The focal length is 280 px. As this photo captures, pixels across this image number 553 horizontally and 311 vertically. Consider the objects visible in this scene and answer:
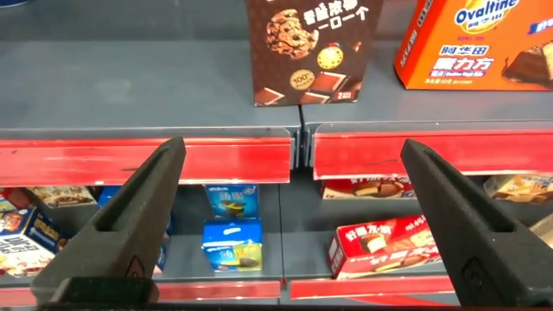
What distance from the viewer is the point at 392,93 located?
243mm

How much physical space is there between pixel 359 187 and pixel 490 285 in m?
0.510

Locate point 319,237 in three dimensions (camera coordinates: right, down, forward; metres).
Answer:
(0.086, 0.158, 0.545)

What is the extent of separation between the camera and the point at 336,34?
18.8 cm

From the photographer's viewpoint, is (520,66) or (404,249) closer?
(520,66)

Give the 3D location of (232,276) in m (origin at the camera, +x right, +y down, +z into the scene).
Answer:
(-0.074, 0.214, 0.498)

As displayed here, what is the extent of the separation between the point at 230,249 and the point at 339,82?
0.327m

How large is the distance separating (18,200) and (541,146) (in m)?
0.773

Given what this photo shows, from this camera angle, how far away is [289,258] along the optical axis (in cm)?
52.0

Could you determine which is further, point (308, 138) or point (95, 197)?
point (95, 197)

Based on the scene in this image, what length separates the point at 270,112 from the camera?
0.232 meters

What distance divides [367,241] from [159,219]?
1.334ft

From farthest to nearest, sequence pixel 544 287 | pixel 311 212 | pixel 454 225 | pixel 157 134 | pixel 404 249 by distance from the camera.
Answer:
pixel 311 212
pixel 404 249
pixel 157 134
pixel 454 225
pixel 544 287

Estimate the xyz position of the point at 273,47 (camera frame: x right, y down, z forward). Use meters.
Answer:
(-0.001, -0.074, 0.195)

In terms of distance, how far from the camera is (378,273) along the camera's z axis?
1.621 feet

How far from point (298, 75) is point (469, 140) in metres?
0.142

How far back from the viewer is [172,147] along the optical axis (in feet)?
0.362

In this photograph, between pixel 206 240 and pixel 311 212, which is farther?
pixel 311 212

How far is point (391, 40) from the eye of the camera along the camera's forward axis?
0.978 feet

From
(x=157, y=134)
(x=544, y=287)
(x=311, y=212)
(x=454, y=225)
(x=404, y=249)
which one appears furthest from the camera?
(x=311, y=212)

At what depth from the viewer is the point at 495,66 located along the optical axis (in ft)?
0.740

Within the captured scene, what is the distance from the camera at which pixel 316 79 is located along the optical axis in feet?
0.709

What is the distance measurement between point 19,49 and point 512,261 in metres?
0.425
